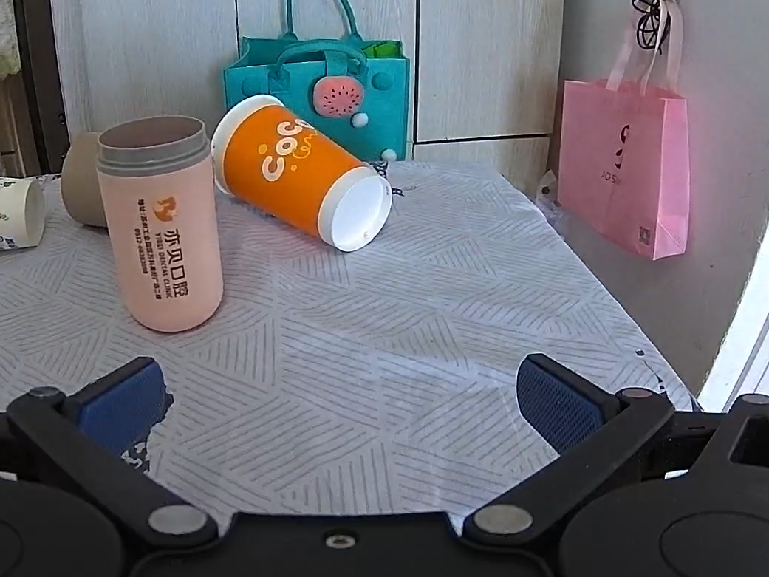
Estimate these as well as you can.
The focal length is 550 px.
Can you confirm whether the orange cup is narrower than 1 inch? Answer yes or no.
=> No.
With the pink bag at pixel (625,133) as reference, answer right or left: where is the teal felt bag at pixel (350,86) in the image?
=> Left.
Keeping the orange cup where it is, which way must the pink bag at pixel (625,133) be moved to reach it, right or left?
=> Left.
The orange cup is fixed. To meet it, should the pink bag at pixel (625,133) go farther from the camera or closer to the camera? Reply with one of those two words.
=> Closer.
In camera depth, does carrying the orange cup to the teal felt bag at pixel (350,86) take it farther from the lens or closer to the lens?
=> Farther.
